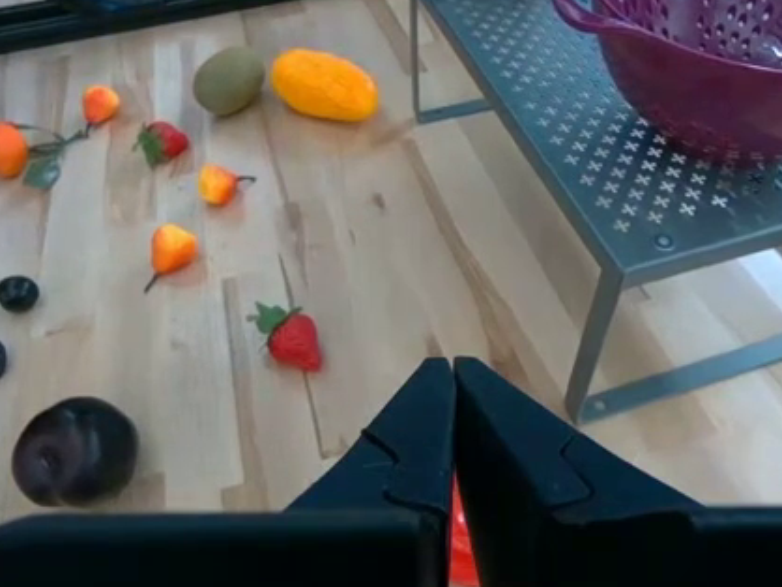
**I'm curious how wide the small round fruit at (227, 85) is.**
66 mm

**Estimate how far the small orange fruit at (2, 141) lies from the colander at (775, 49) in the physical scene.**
552 mm

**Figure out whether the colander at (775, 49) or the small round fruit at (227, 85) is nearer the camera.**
The colander

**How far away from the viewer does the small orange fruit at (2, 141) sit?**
498 mm

